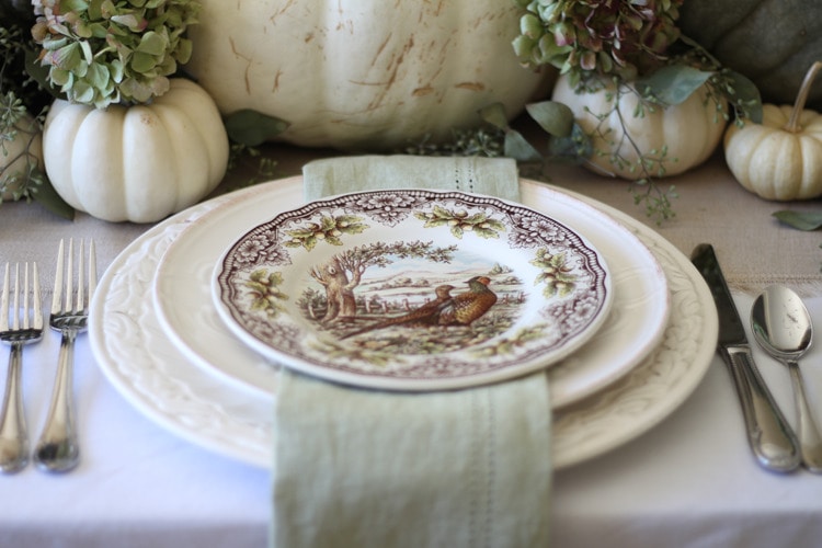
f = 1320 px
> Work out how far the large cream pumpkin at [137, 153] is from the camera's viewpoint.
87.6 cm
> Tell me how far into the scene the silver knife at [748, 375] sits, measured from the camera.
70.5 cm
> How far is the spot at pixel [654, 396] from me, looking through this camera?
65.5 cm
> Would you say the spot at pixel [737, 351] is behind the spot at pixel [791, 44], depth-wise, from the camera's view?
no
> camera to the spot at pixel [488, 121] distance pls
98.3 cm
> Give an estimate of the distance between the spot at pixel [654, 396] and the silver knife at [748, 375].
7.7 cm
